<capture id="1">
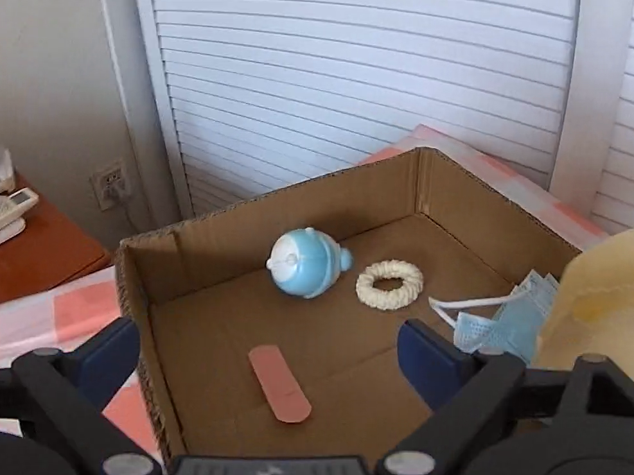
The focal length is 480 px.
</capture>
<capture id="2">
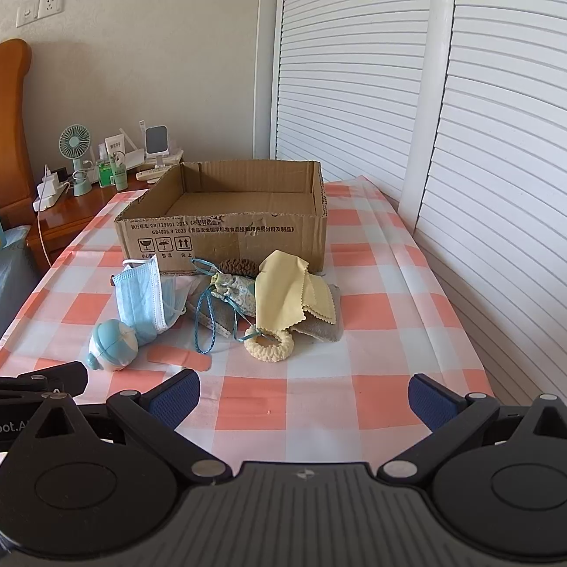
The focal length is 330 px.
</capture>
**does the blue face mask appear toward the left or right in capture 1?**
Right.

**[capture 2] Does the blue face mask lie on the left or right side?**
Left.

